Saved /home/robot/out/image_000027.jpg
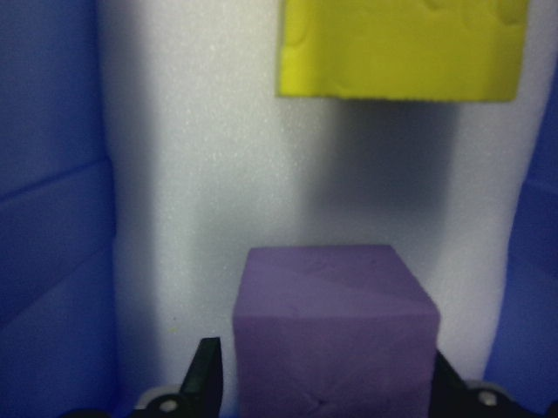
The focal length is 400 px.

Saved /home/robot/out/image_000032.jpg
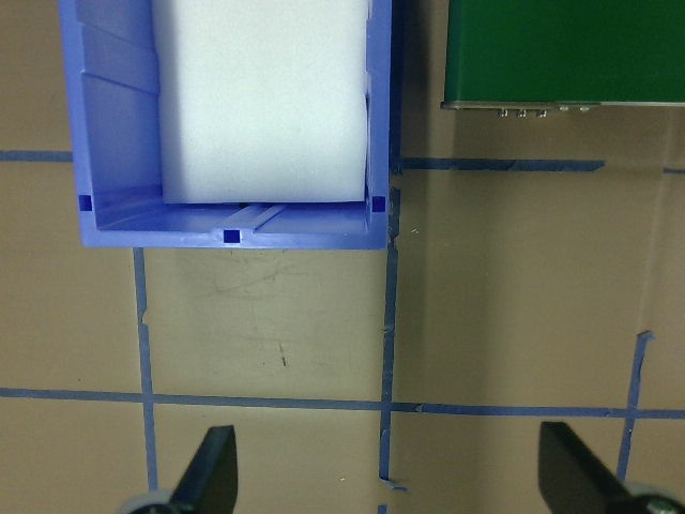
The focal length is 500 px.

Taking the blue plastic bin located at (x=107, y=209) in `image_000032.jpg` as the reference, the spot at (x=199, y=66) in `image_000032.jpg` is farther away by 6.5cm.
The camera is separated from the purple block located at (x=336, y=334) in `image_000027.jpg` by 11.7cm.
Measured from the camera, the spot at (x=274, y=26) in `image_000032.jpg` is 39.7cm away.
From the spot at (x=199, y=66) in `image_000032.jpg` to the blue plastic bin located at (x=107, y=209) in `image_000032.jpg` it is 14.6cm.
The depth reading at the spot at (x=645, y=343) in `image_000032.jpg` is 46.9cm.
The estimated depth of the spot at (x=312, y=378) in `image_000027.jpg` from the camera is 12.0cm.
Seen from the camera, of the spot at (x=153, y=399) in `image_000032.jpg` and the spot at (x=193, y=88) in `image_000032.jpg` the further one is the spot at (x=153, y=399) in `image_000032.jpg`.
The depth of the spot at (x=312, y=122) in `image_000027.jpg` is 16.7cm.
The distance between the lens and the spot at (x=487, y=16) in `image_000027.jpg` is 9.9cm.
